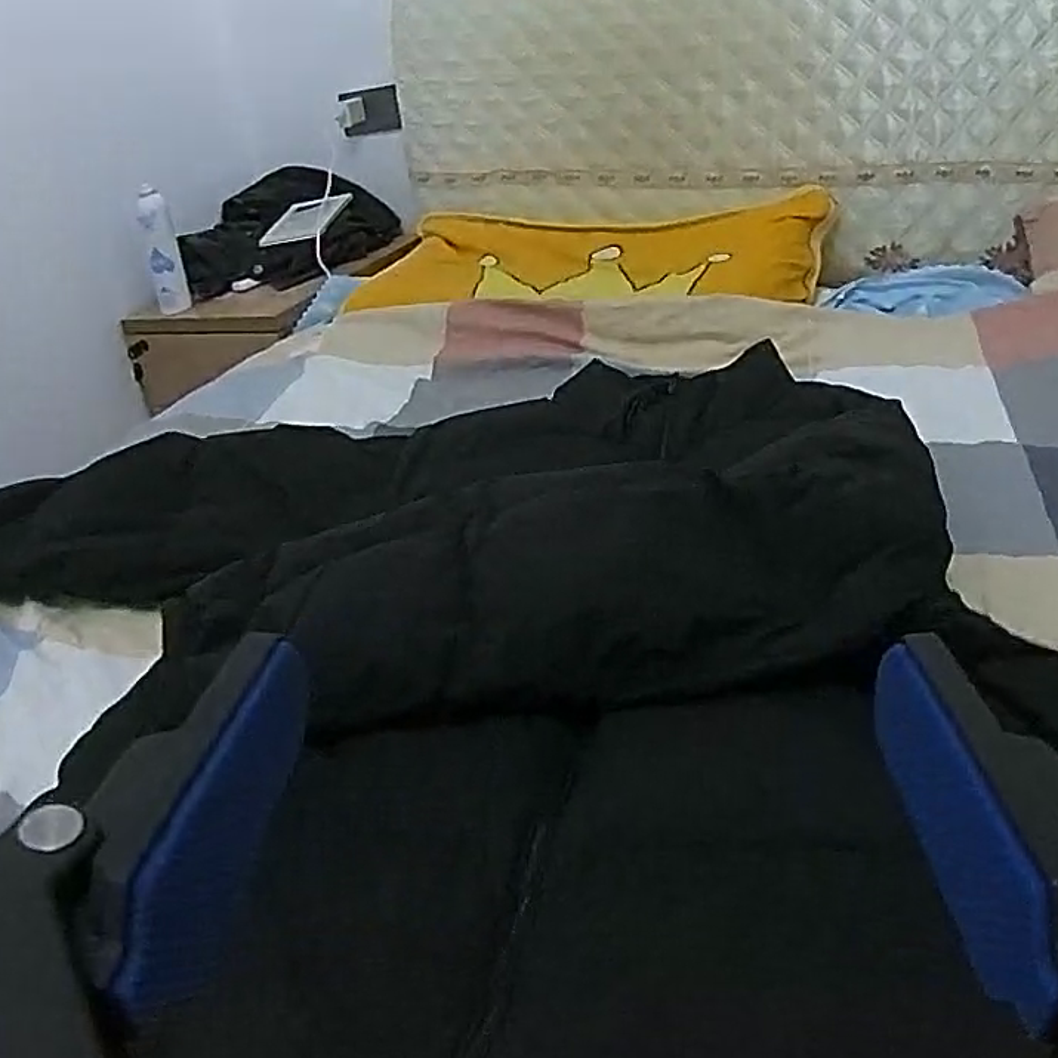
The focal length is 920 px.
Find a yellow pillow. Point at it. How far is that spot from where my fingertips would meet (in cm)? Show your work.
Where the fingertips would meet: pixel (594, 659), depth ≈ 12.9 cm
Yellow pillow: pixel (765, 246), depth ≈ 110.8 cm
Forward = object depth − fingertip depth = 110.8 − 12.9 = 97.9 cm
Right of the fingertips ≈ 22.1 cm
Down from the fingertips ≈ -23.7 cm
Distance = √(forward² + right² + down²) = √(97.9² + 22.1² + (-23.7)²) = 103.1 cm
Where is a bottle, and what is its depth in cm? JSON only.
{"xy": [166, 274], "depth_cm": 141.6}
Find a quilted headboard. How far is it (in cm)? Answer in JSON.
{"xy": [938, 67], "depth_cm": 109.0}
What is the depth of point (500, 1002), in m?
0.306
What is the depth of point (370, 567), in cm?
49.0
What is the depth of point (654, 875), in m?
0.352
